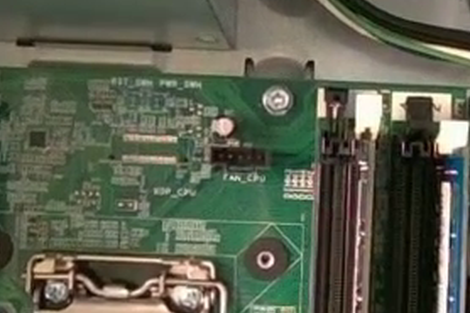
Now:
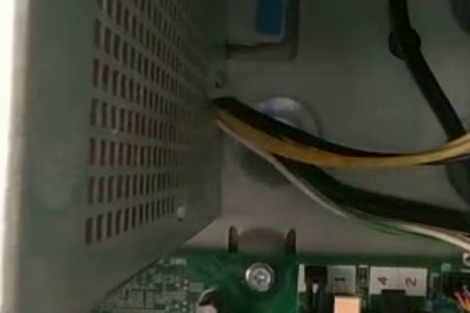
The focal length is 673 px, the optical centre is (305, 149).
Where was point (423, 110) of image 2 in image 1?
out of view
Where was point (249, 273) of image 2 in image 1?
[266, 96]
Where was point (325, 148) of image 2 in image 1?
out of view
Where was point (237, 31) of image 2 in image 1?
out of view
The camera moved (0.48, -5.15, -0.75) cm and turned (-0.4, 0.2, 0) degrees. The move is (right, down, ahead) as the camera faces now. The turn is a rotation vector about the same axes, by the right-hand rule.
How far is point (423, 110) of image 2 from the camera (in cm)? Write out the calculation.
Match in image 1: out of view, so can't triangulate
Depth by eye ~ 20.7 cm
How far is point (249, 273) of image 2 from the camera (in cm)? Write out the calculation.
Match in image 1: (266, 96)
Lens distortion: small
With the camera's turn undone = (266, 96) rotated by (0.4, -0.2, 0) degrees = (264, 91)
Parallax in y = 91 - 273 = -182 px
Pixels from centre = 91 - 149 = -58 px
Depth = (focal length * move down - pixels from centre * move ahead) / parallax = (673 * (-5.15) - (-58) * (-0.75)) / (-182) = (-3465.95 - 43.5) / (-182) = -3509.45 / (-182) = 19.3 cm
